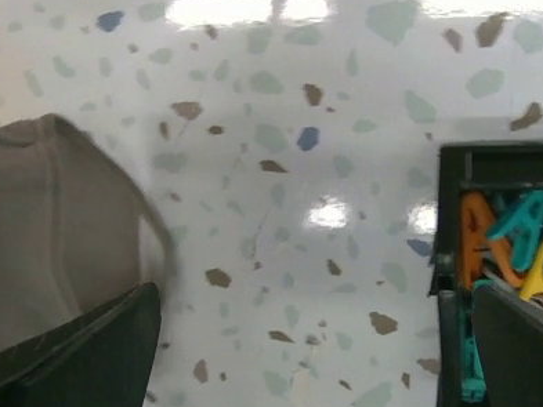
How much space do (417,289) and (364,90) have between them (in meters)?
0.126

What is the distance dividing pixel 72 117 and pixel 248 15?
14.3 cm

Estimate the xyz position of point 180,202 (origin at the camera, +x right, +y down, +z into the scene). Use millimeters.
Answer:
(-60, -1, 371)

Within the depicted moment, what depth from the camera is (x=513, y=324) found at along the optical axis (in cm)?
11.3

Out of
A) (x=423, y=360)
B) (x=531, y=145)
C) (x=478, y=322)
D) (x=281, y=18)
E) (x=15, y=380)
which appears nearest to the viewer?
(x=15, y=380)

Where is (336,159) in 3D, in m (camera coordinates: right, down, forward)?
(0.040, -0.027, 0.329)

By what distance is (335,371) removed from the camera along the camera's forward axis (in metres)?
0.368

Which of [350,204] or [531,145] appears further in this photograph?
[350,204]

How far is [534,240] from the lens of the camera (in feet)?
0.909

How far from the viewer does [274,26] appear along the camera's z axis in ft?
1.052

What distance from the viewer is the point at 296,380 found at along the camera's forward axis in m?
0.379

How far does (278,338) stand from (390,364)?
79mm

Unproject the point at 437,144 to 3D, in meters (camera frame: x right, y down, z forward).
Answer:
(0.095, -0.034, 0.307)

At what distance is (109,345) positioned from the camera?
116mm

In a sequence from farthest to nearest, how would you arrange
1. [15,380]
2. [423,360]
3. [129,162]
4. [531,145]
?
[129,162]
[423,360]
[531,145]
[15,380]

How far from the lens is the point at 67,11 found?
1.187ft

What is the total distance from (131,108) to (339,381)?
23.0 cm

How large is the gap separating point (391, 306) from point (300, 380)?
0.294ft

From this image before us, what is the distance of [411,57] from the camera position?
30.0 cm

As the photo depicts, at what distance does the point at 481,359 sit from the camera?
0.137m

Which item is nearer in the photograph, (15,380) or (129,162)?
(15,380)

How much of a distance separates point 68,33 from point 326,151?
0.184 m

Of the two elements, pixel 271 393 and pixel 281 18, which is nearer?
pixel 281 18
